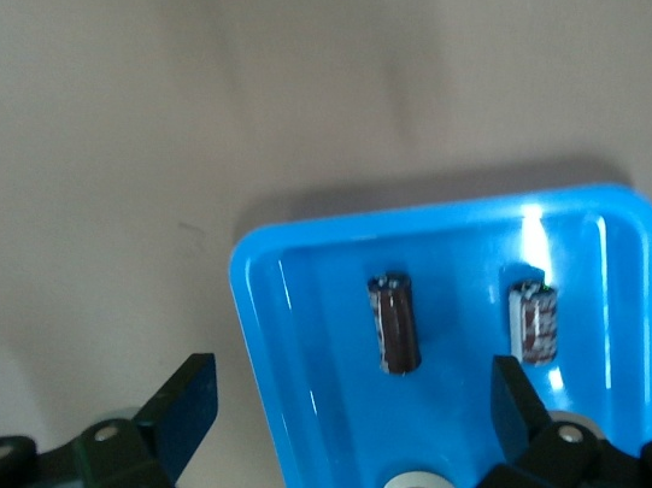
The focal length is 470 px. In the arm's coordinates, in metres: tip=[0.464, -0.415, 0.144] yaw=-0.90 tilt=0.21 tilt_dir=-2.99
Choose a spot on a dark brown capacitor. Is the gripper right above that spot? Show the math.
Dark brown capacitor: at (392, 288)
Where the gripper would land: (391, 237)
Gap right in the image ≈ 0.003 m
Gap up in the image ≈ -0.024 m
Image right, in the arm's axes = (cos(yaw), sin(yaw)) = (cos(-0.90), sin(-0.90)) = (0.622, -0.783)
Image up, in the arm's axes = (-sin(yaw), cos(yaw)) = (0.783, 0.622)
Move = gap right × image right + gap up × image up = 0.003 × (0.622, -0.783) + (-0.024) × (0.783, 0.622) = (-0.017, -0.017) m
Target = tip + move = (0.464, -0.415) + (-0.017, -0.017) = (0.447, -0.432) m
Length of the move = √((-0.017)² + (-0.017)²) = 0.024 m
Lined up (within 0.02 m)? 0.024 ≥ 0.02, so no
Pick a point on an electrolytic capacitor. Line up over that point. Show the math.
Electrolytic capacitor: at (530, 298)
Where the gripper would land: (391, 237)
Gap right in the image ≈ 0.086 m
Gap up in the image ≈ -0.028 m
Image right, in the arm's axes = (cos(yaw), sin(yaw)) = (cos(-0.90), sin(-0.90)) = (0.622, -0.783)
Image up, in the arm's axes = (-sin(yaw), cos(yaw)) = (0.783, 0.622)
Move = gap right × image right + gap up × image up = 0.086 × (0.622, -0.783) + (-0.028) × (0.783, 0.622) = (0.032, -0.085) m
Target = tip + move = (0.464, -0.415) + (0.032, -0.085) = (0.496, -0.500) m
Length of the move = √(0.032² + (-0.085)²) = 0.091 m
Lined up already (within 0.02 m)? 0.091 ≥ 0.02, so no
